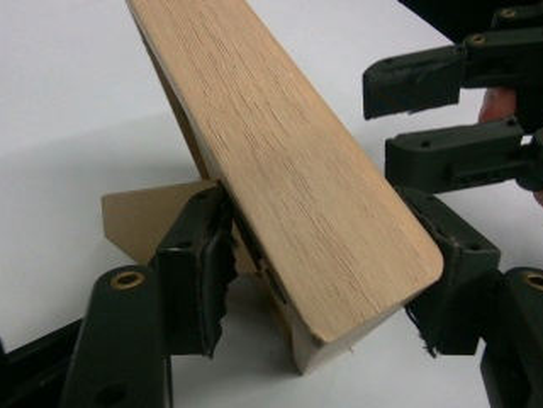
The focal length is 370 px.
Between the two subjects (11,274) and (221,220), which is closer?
(221,220)

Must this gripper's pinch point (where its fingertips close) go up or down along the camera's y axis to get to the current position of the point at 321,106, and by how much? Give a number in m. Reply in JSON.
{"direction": "up", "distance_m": 0.029}

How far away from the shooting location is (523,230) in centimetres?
27.6

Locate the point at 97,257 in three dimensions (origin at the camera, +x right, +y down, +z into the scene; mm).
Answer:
(-79, 24, 168)

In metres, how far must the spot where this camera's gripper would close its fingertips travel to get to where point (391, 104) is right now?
0.073

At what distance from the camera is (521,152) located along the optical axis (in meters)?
0.114

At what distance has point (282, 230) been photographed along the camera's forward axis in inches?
2.68

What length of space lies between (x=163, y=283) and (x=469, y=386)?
7.22 inches

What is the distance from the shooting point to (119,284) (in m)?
0.066

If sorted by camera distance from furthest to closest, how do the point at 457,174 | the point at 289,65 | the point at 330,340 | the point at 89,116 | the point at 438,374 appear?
the point at 89,116
the point at 438,374
the point at 457,174
the point at 289,65
the point at 330,340

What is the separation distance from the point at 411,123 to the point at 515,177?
0.699 feet

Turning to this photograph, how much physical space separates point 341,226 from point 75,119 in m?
0.200

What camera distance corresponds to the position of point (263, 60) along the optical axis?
8.8cm

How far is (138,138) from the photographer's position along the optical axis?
217mm

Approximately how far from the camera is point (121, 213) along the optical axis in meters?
0.159

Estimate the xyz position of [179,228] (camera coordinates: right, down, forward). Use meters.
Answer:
(-0.020, 0.005, 0.079)

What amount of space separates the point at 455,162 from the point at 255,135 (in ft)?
0.240

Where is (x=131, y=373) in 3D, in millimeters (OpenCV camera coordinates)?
(-18, 22, 48)

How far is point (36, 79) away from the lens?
22.0cm

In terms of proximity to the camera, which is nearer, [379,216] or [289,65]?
[379,216]

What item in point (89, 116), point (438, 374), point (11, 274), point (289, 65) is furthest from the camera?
point (89, 116)

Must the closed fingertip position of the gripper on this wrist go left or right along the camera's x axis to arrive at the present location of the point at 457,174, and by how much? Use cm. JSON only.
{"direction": "right", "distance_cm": 4.8}

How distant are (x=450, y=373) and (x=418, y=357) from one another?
0.019 meters

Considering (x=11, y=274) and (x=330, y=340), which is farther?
(x=11, y=274)

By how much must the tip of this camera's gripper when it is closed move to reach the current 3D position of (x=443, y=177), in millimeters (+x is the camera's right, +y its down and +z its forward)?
(46, -16, 8)

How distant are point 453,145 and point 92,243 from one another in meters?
0.155

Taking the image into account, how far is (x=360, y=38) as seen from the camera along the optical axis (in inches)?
15.31
